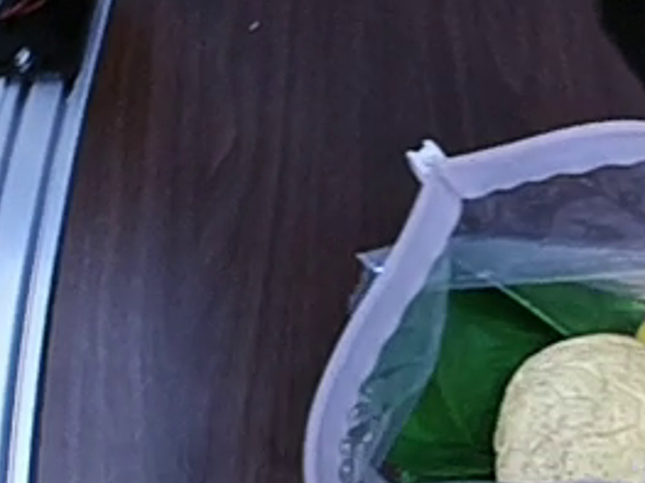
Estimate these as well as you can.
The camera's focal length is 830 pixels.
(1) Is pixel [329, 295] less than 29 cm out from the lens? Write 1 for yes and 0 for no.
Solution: 0
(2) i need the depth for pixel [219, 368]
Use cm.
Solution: 44.0 cm.
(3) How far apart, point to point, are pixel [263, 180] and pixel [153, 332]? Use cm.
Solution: 11.1 cm.
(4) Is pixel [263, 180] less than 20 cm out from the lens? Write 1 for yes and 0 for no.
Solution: 0
